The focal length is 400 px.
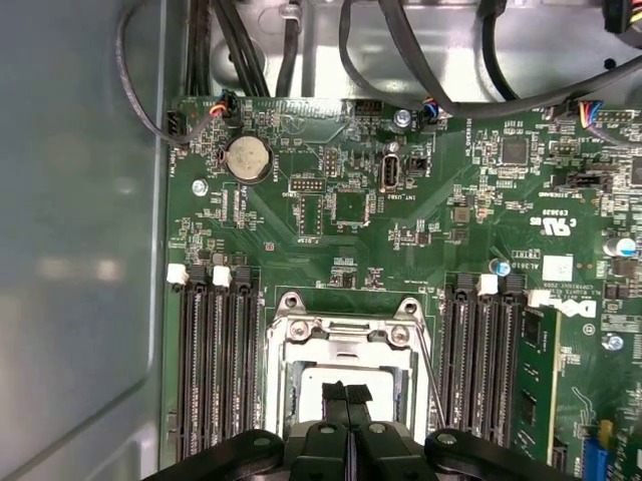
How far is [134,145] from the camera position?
166mm

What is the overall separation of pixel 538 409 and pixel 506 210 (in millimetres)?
86

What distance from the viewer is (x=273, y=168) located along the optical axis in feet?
0.62

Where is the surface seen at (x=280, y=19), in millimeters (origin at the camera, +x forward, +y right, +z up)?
(203, -21, 117)

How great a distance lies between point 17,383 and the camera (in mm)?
110

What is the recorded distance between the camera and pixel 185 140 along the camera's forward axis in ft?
0.57

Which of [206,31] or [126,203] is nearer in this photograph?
[126,203]

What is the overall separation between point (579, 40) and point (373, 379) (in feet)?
0.63

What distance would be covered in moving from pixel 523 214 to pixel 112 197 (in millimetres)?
176

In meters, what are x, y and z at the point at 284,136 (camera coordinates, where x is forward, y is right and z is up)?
(0.188, -0.017, 0.052)

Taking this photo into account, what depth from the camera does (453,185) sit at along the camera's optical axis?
0.18 meters

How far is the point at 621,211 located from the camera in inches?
7.04

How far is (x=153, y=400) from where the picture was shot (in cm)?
18.9

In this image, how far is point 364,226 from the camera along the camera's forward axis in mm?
186

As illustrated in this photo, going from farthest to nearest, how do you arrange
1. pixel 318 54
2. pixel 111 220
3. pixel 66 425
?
pixel 318 54 > pixel 111 220 > pixel 66 425

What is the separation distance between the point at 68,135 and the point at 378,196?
12.4cm

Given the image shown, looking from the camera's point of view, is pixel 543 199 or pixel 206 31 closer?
pixel 543 199

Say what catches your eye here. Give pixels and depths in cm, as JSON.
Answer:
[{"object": "grey case wall", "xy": [81, 252], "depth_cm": 13.5}, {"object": "silvery cpu cover", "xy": [346, 347], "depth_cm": 18.1}]
